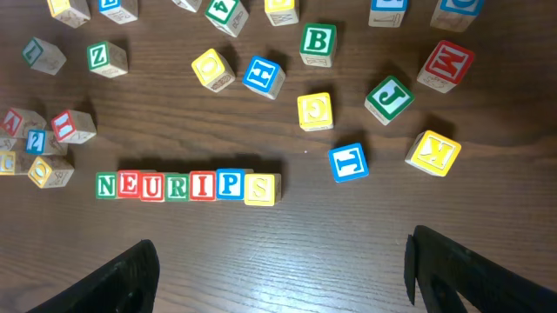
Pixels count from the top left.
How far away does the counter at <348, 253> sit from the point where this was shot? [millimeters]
roughly 278 mm
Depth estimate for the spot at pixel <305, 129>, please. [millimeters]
roughly 284 mm
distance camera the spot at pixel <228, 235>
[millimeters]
roughly 310 mm
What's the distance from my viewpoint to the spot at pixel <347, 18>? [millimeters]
roughly 288 mm
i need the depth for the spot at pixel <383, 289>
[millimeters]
roughly 268 mm
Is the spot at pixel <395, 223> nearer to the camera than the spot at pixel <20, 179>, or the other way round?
the spot at pixel <395, 223>
